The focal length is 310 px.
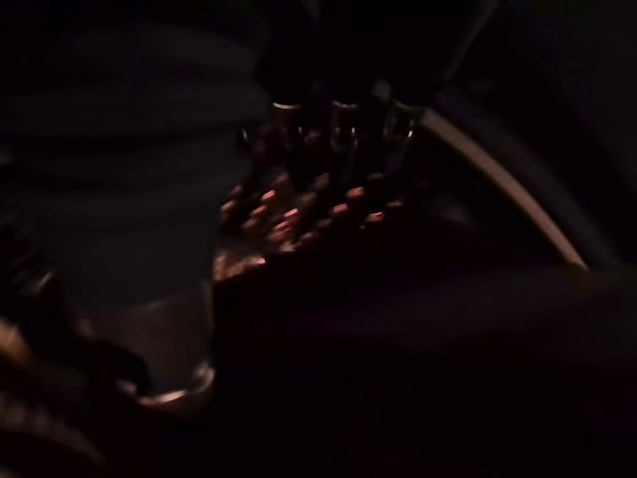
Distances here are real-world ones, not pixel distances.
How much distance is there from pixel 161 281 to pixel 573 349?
0.355ft

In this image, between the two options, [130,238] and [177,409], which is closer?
[130,238]

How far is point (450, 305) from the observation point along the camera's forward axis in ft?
0.330

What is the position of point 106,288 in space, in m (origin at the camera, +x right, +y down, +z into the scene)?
(-0.039, 0.007, 0.063)

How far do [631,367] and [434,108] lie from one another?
118 mm

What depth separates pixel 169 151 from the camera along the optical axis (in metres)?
0.054

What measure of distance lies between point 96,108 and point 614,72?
0.583ft

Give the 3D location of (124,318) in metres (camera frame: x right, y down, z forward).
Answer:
(-0.039, 0.014, 0.068)

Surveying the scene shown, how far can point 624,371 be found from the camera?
0.267ft

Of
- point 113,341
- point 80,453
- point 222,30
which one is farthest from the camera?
point 80,453

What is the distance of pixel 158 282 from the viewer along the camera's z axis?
0.066 meters

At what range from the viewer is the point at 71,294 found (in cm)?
6.6

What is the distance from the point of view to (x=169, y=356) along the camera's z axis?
7.8 centimetres

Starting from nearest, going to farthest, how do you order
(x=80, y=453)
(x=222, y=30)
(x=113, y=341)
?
(x=222, y=30) < (x=113, y=341) < (x=80, y=453)

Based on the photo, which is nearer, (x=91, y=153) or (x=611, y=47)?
(x=91, y=153)

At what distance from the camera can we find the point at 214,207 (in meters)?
0.064

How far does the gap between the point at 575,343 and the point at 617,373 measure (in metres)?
0.011

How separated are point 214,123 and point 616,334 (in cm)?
11.9

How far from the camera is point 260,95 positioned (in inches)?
2.31

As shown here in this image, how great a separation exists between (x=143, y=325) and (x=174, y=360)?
0.047 ft

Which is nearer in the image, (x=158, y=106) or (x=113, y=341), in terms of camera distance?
(x=158, y=106)

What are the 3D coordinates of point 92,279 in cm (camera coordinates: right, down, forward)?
(-4.1, 0.5, 6.2)

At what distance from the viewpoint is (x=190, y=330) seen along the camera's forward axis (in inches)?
3.00
